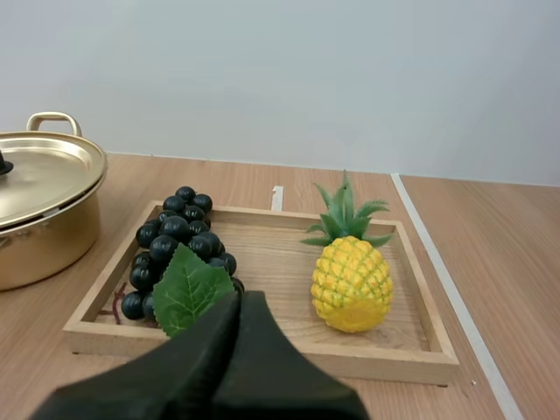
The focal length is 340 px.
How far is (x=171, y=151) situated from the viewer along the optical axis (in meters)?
0.487

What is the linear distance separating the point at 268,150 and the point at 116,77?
0.215 m

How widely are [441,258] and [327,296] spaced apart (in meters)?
0.174

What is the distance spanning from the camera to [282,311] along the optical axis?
0.266 metres

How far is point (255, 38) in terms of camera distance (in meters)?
0.397

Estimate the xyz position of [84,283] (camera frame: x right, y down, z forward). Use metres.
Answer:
(-0.168, 0.060, 0.285)

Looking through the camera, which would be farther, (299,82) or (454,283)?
(299,82)

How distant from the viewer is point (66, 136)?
34.0 cm

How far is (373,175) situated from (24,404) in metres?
0.435

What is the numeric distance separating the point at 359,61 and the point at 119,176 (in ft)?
1.095

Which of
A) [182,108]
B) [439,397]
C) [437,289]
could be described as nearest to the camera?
[439,397]

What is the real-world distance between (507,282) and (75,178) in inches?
15.99

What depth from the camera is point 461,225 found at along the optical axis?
0.396 metres

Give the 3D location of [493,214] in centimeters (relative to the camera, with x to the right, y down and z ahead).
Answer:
(26.3, 0.2, 41.9)

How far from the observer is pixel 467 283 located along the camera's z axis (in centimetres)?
31.7

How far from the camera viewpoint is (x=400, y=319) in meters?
0.267

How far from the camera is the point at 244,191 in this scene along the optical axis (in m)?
0.426

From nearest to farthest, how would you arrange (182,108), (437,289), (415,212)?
(437,289) < (415,212) < (182,108)

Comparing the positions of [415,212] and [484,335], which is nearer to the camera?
[484,335]

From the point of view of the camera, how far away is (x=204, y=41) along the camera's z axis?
40.1 centimetres

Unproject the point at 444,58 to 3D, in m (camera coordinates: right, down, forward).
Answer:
(0.193, -0.186, 0.402)

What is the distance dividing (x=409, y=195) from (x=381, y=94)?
0.134 m
